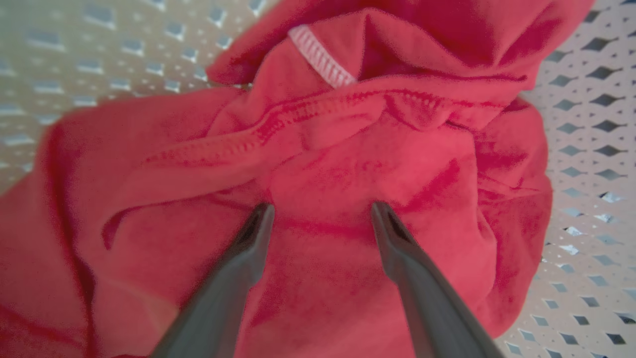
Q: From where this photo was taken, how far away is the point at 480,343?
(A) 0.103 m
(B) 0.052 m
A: (B) 0.052 m
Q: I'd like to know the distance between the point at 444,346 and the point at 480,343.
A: 0.008 m.
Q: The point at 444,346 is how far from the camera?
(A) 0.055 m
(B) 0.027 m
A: (A) 0.055 m
